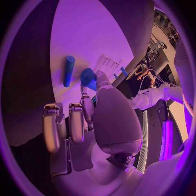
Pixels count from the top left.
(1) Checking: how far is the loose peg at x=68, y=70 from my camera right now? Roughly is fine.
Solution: 76 mm
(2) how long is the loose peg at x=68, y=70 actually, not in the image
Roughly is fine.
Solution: 48 mm
